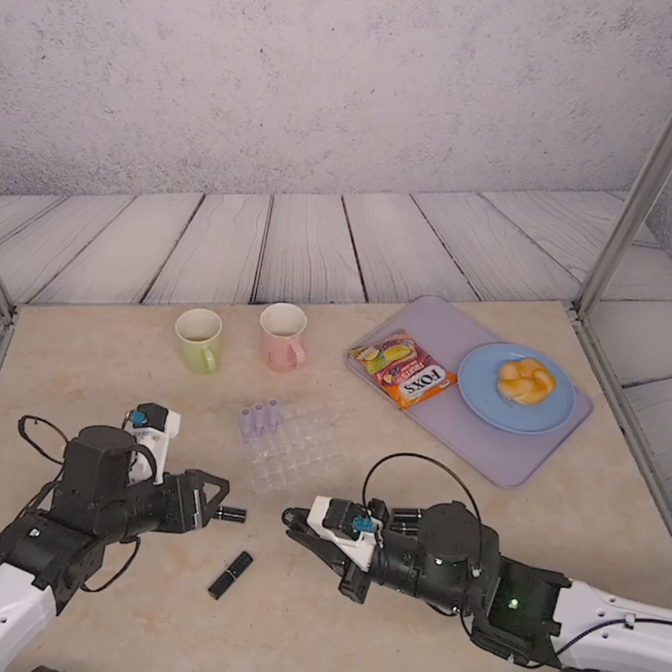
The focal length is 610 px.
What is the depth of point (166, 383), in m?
1.113
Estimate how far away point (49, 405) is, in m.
1.094
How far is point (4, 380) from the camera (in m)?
1.134
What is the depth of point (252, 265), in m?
1.199
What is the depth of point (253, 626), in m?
0.842
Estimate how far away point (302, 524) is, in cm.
69.2
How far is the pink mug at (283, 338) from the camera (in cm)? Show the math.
True size ~ 12.8 cm
Edge pixels: (283, 301), (283, 374)
Size in the image = 374 - 301 = 73 px
Depth = focal length * true size / size in the image = 610 * 12.8 / 73 = 107.0 cm
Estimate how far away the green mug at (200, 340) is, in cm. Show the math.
True size ~ 12.5 cm
Edge pixels: (200, 305), (200, 374)
Size in the image = 374 - 305 = 69 px
Depth = focal length * true size / size in the image = 610 * 12.5 / 69 = 110.5 cm
